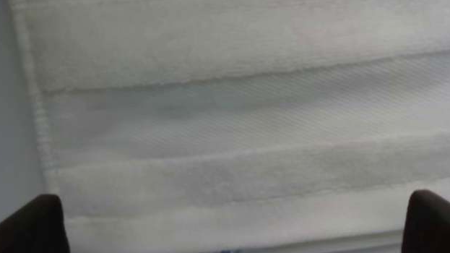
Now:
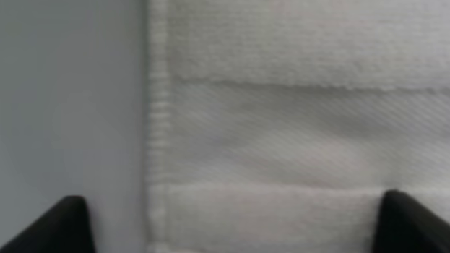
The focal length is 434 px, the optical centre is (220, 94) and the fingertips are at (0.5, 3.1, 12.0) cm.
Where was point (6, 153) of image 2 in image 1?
out of view
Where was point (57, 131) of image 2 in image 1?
out of view
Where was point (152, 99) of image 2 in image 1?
[33, 109]
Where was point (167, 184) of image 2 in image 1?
[57, 169]
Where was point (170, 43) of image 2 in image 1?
[35, 68]
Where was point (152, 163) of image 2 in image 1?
[41, 154]
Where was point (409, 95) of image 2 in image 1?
[204, 83]
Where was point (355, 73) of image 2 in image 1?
[162, 73]
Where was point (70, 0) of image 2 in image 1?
out of view
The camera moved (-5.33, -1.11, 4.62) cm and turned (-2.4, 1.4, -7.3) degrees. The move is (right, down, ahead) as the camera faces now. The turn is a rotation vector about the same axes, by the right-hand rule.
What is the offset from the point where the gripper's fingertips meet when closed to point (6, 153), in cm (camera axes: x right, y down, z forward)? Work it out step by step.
Same point in image 1: out of view, so can't triangulate
Depth ≈ 11.6 cm
Right of the camera = (x − centre x) × depth ÷ focal length = (6 − 220) × 11.6 ÷ 434 = -5.7 cm
Down from the camera = (y − centre y) × depth ÷ focal length = (153 − 94) × 11.6 ÷ 434 = 1.6 cm
From the fingertips = (right, down, depth) − fingertips = (-5.7, 1.6, 11.6) − (0.5, 3.1, 12.0) = (-6.2, -1.5, -0.4) cm
If I closed now, would that point be between the fingertips? no
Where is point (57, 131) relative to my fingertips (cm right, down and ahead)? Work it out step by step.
Same point in image 1: out of view, so can't triangulate
Depth ≈ 11.3 cm
Right of the camera = (x − centre x) × depth ÷ focal length = (57 − 220) × 11.3 ÷ 434 = -4.2 cm
Down from the camera = (y − centre y) × depth ÷ focal length = (131 − 94) × 11.3 ÷ 434 = 1.0 cm
From the fingertips = (right, down, depth) − fingertips = (-4.2, 1.0, 11.3) − (0.5, 3.1, 12.0) = (-4.7, -2.1, -0.7) cm
If I closed now, would that point be between the fingertips? no
